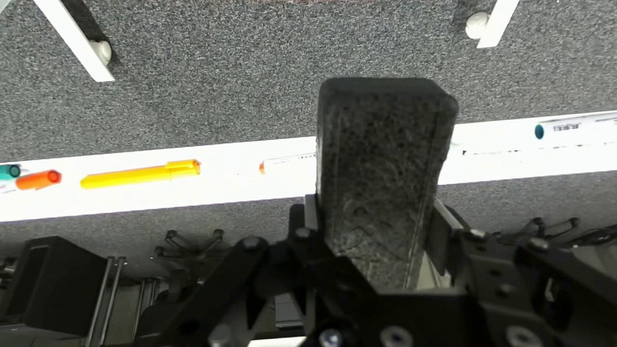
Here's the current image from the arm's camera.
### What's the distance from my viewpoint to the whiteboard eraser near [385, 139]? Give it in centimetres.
It's roughly 13.2 cm from the lens.

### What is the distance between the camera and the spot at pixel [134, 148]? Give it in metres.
About 1.554 m from the camera.

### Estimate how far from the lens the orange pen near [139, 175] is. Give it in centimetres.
37.8 cm or so.

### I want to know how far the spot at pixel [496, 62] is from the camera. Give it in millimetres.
Somewhere near 1281 mm.

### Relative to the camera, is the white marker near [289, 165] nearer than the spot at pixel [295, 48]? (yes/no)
yes

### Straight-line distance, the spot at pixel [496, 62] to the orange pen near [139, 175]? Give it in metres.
Best guess: 1.371 m.

